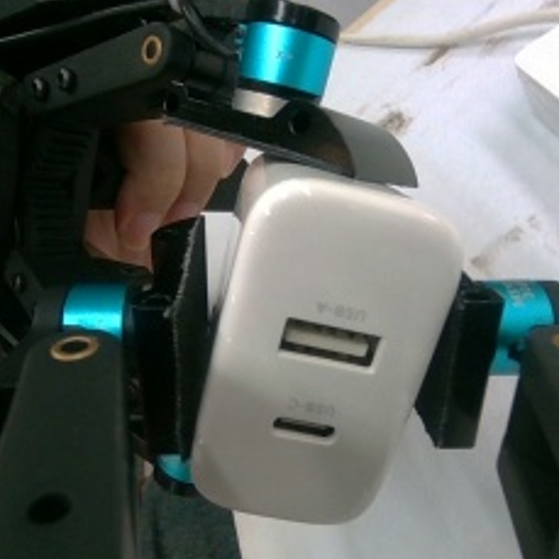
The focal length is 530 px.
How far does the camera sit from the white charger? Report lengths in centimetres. The image puts the white charger at a depth of 8.8 centimetres.
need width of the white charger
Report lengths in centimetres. To grasp the white charger, the gripper must open about 3.4 centimetres.
